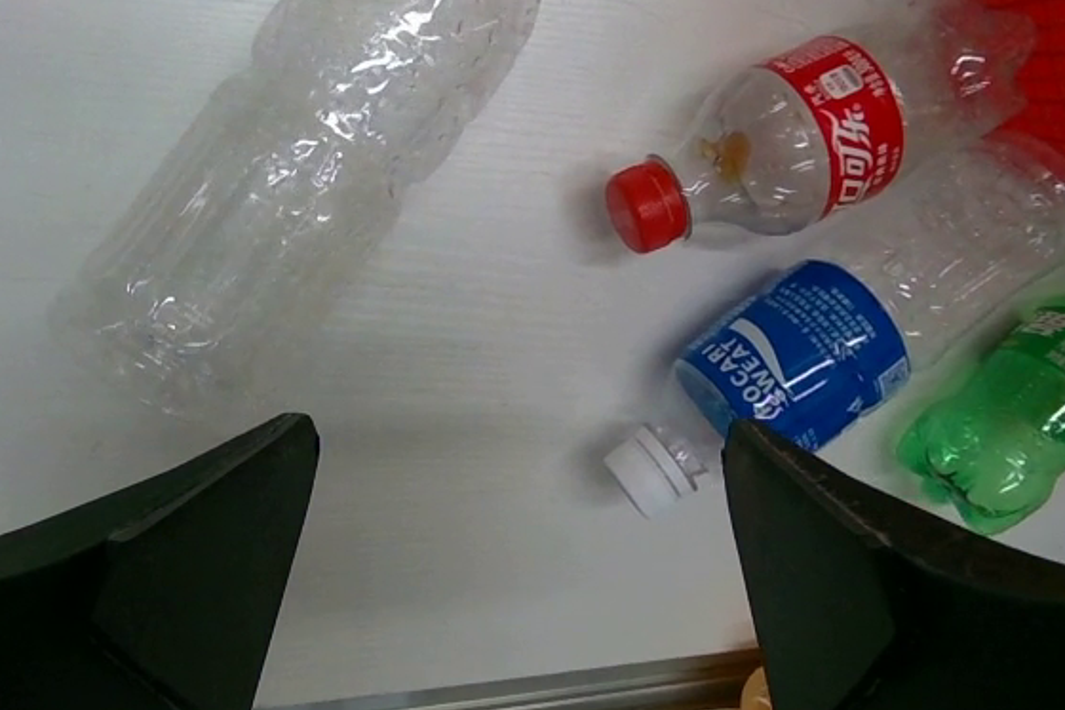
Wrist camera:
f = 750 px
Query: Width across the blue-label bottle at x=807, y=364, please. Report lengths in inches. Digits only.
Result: 2.3
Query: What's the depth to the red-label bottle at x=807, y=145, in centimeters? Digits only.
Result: 24.3
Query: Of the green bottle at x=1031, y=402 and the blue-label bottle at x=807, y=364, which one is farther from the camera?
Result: green bottle
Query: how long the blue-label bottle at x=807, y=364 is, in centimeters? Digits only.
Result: 20.8
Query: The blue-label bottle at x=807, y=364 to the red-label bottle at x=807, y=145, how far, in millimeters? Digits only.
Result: 77
